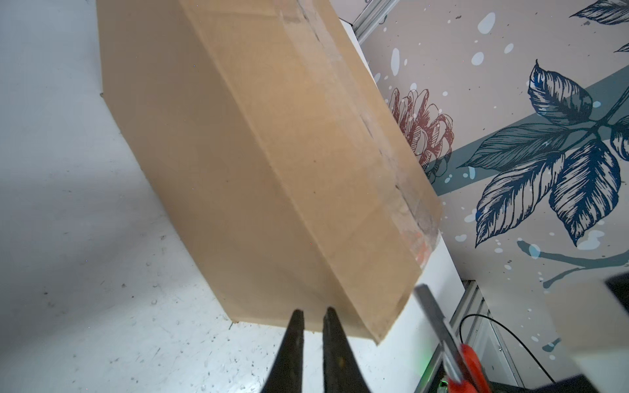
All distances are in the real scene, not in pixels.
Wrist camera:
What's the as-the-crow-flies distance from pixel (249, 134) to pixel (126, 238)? 168 mm
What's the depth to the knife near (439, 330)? 122 mm
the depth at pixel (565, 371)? 472 mm
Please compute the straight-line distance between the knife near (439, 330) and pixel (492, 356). 556 mm
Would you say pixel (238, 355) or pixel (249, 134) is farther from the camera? pixel (238, 355)
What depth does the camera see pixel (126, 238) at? 179 mm
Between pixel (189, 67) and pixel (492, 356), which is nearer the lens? pixel (189, 67)
